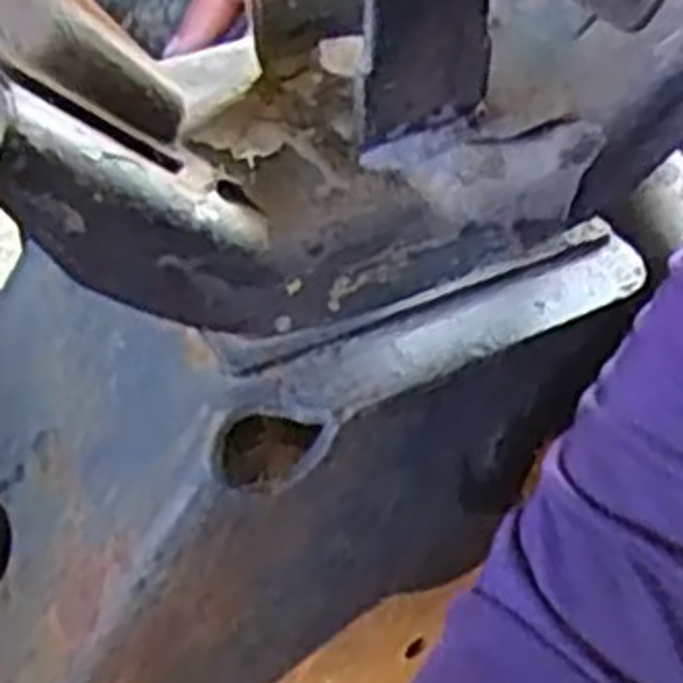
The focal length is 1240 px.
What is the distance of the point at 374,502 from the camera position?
324 millimetres

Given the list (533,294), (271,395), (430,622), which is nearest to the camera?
(271,395)

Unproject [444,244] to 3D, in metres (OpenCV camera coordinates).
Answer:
(0.024, -0.023, 0.292)

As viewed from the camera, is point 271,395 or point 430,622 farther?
point 430,622

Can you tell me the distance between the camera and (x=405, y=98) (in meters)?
0.285

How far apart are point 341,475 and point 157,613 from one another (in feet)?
0.181

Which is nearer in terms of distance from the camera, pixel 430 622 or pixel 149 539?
pixel 149 539

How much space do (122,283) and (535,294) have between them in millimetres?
118

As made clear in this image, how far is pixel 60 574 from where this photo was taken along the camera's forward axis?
1.027 feet

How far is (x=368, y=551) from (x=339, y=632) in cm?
3.1

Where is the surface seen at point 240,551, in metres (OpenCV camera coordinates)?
(-0.025, 0.051, 0.306)

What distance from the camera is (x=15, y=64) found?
226mm

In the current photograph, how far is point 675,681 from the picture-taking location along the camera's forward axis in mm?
285

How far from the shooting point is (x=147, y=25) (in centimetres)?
72.6

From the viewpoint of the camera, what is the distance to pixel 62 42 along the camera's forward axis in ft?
0.756

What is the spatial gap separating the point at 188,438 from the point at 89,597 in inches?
1.92

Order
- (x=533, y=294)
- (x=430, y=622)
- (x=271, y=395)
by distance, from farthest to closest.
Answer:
(x=430, y=622)
(x=533, y=294)
(x=271, y=395)

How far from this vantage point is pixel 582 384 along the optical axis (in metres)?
0.345

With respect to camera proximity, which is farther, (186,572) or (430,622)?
(430,622)

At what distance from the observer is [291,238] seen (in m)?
0.269

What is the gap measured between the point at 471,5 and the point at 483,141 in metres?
0.035

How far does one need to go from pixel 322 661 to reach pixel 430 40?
0.180 metres

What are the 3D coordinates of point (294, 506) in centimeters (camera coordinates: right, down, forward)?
(-1.1, 4.0, 30.6)
